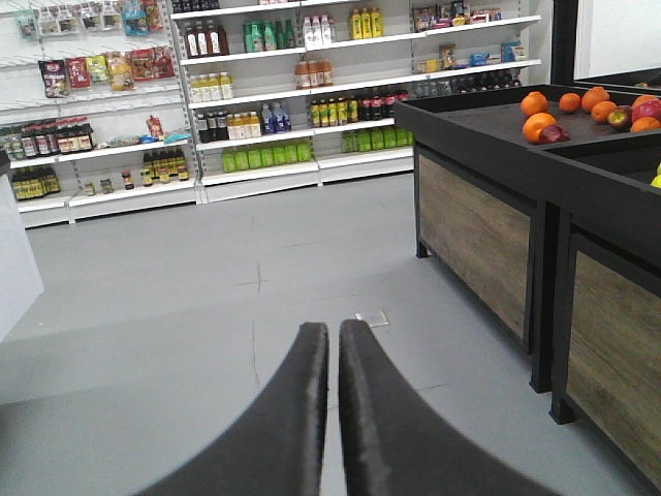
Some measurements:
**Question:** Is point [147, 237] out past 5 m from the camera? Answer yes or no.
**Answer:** no

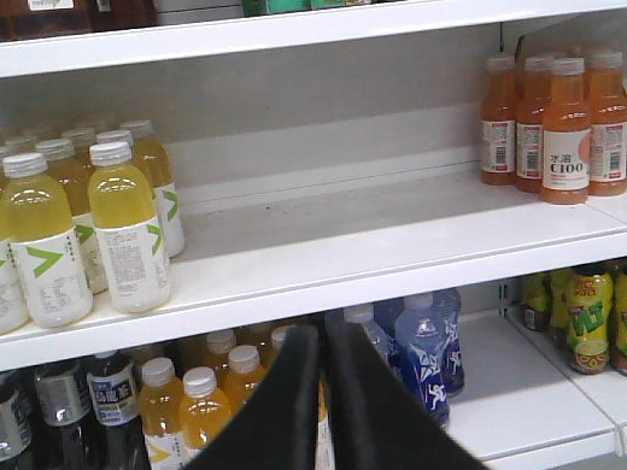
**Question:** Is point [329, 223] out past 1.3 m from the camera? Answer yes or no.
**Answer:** no

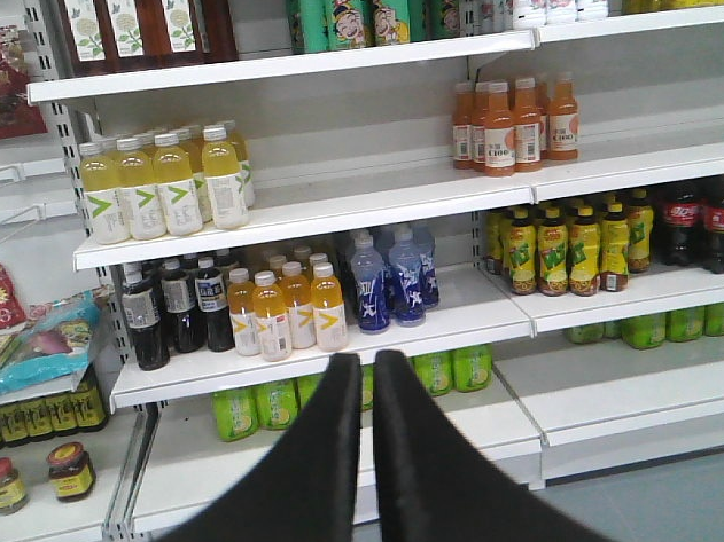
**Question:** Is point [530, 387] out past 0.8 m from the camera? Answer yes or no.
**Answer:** yes

